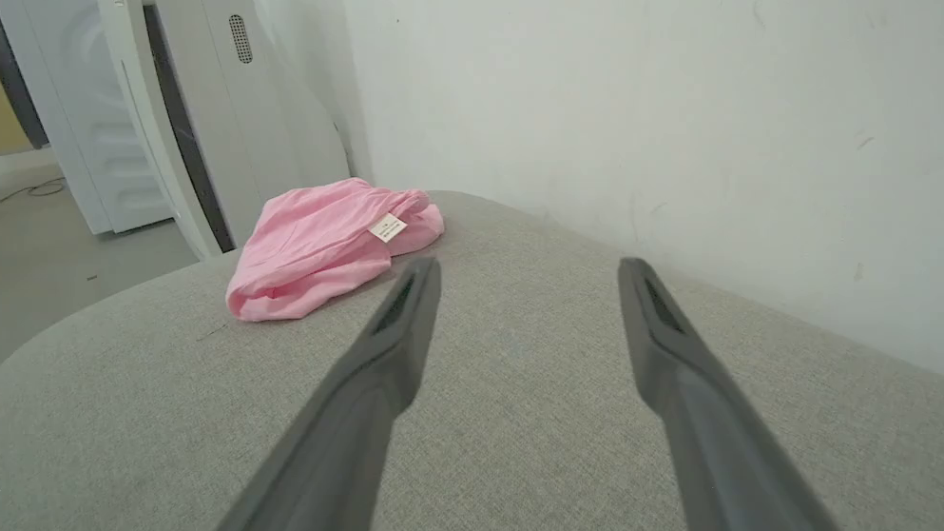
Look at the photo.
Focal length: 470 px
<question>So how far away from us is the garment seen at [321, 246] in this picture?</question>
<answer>15.7 in.</answer>
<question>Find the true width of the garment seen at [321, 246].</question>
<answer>7.1 in.</answer>
